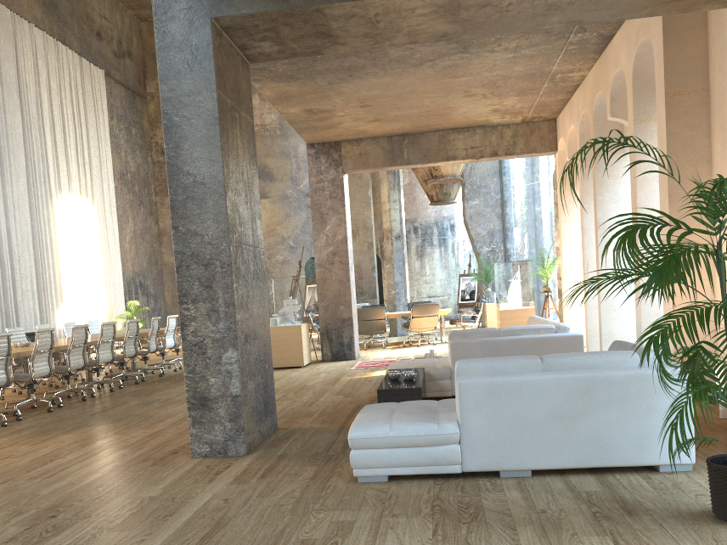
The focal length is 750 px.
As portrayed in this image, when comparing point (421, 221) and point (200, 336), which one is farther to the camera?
point (421, 221)

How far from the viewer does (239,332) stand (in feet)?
18.6

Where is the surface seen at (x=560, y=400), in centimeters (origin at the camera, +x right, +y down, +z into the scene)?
(117, 76, 443)

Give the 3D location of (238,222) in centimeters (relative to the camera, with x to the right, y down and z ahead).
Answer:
(-99, -39, 593)

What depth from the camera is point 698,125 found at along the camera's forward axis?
701cm

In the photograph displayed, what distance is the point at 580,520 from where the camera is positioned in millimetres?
3567

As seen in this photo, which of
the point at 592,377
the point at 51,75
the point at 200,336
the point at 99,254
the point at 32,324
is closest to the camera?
the point at 592,377

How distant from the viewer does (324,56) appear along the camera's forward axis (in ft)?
28.5

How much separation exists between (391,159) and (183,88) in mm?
7801

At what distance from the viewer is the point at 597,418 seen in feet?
14.5

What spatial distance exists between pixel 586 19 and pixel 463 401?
3.59 m

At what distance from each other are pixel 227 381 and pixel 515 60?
5862 millimetres

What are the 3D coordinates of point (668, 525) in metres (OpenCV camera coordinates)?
(1.43, 1.18, 3.43)

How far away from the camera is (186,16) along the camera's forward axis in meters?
5.70

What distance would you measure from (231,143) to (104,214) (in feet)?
59.8

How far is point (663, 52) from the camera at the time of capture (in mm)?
7057

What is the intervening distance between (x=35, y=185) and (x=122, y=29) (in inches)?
374

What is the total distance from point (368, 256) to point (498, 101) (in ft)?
30.4

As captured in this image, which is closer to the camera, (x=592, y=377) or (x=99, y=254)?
(x=592, y=377)

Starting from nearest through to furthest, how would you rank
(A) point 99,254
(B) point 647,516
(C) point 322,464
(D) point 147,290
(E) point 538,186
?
(B) point 647,516 → (C) point 322,464 → (A) point 99,254 → (D) point 147,290 → (E) point 538,186

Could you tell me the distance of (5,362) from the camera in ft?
27.1

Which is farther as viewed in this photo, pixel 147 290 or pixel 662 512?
pixel 147 290

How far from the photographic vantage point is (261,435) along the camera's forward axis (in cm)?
607
